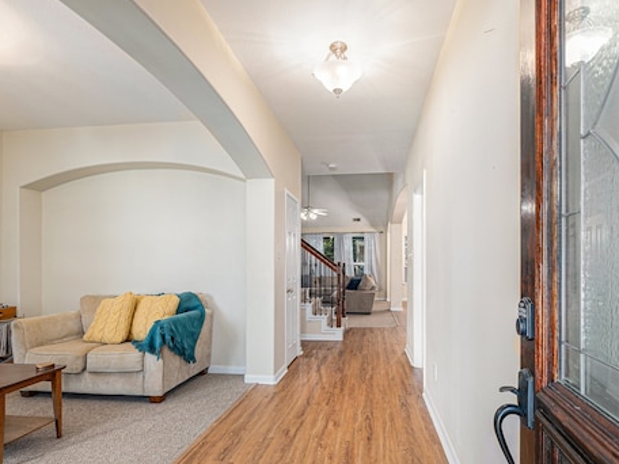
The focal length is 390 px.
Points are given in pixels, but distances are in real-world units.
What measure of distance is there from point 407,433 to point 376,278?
9854 millimetres

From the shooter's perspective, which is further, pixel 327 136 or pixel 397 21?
pixel 327 136

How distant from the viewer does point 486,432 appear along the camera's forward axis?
1.60 m

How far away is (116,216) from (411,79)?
3803 millimetres

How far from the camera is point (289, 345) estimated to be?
4.75 m

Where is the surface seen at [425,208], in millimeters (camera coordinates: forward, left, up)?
(3460, -1056, 206)

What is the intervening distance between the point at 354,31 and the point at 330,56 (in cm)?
28

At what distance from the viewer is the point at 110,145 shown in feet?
14.9

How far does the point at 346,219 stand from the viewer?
11.5 m

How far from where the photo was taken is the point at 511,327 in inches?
52.4

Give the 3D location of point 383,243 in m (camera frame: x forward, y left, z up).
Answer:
(12.17, -2.38, -0.40)

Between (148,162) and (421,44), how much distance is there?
317 centimetres

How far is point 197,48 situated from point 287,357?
3431 mm

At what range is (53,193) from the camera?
5.04 meters

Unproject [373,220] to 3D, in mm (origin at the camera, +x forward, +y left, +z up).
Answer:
(11465, -1944, 314)

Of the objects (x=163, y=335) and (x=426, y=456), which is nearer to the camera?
(x=426, y=456)

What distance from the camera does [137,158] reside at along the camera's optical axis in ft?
14.7

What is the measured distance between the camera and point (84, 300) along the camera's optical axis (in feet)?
14.3

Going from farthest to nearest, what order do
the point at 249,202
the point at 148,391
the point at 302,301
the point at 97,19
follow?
the point at 302,301
the point at 249,202
the point at 148,391
the point at 97,19

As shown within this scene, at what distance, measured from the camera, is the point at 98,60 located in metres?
3.10

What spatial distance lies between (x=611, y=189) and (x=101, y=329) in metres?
4.34

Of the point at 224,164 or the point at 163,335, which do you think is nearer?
the point at 163,335

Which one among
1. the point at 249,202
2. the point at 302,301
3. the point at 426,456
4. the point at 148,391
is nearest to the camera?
the point at 426,456
